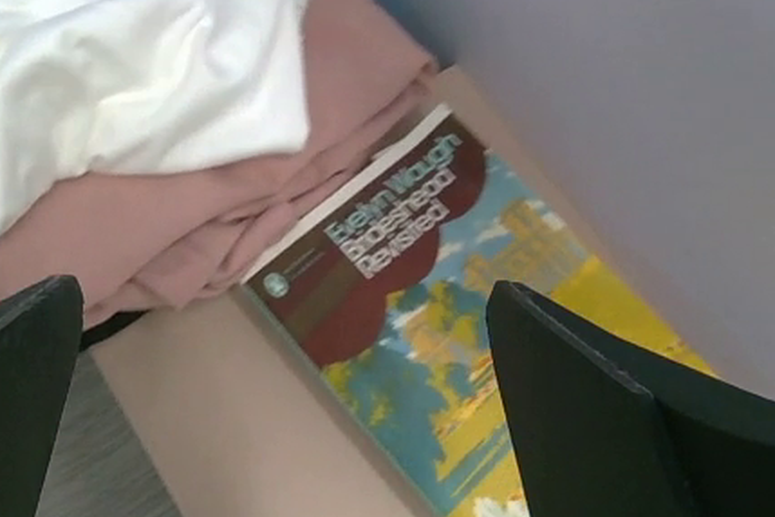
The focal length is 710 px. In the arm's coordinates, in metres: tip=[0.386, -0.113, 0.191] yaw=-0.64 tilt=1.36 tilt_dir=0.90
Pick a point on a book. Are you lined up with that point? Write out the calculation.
Book: pixel (376, 286)
Where the gripper would land, going straight down: (228, 446)
Offset right in the picture ≈ 0.059 m
Offset up in the picture ≈ 0.064 m
Picture right, in the arm's axes = (cos(yaw), sin(yaw)) = (cos(-0.64), sin(-0.64)) = (0.802, -0.597)
Picture up, in the arm's axes = (-sin(yaw), cos(yaw)) = (0.597, 0.802)
Move = offset right * picture right + offset up * picture up = 0.059 * (0.802, -0.597) + 0.064 * (0.597, 0.802) = (0.086, 0.016) m
Target = tip + move = (0.386, -0.113) + (0.086, 0.016) = (0.472, -0.097) m
Distance to move = sqrt(0.086^2 + 0.016^2) = 0.087 m
Lined up (within 0.02 m)? 0.087 >= 0.02, so no
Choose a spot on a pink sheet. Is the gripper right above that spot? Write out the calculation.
Pink sheet: pixel (143, 241)
Where the gripper would land, going straight down: (228, 446)
Offset right in the picture ≈ -0.039 m
Offset up in the picture ≈ 0.063 m
Picture right, in the arm's axes = (cos(yaw), sin(yaw)) = (cos(-0.64), sin(-0.64)) = (0.802, -0.597)
Picture up, in the arm's axes = (-sin(yaw), cos(yaw)) = (0.597, 0.802)
Move = offset right * picture right + offset up * picture up = -0.039 * (0.802, -0.597) + 0.063 * (0.597, 0.802) = (0.006, 0.074) m
Target = tip + move = (0.386, -0.113) + (0.006, 0.074) = (0.392, -0.039) m
Distance to move = sqrt(0.006^2 + 0.074^2) = 0.074 m
Lined up (within 0.02 m)? 0.074 >= 0.02, so no
